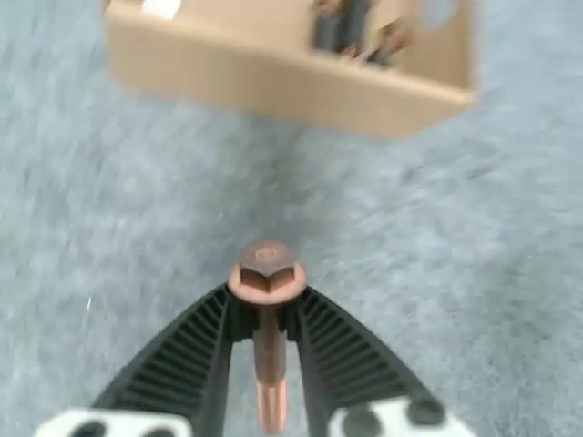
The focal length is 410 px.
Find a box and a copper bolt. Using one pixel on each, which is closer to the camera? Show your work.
Box: pixel (228, 54), depth ≈ 18.3 cm
Copper bolt: pixel (268, 277), depth ≈ 10.5 cm
Compare the depths: 10.5 < 18.3
Closer: copper bolt
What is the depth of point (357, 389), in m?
0.083
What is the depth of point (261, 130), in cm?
25.3
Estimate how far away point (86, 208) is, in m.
0.213
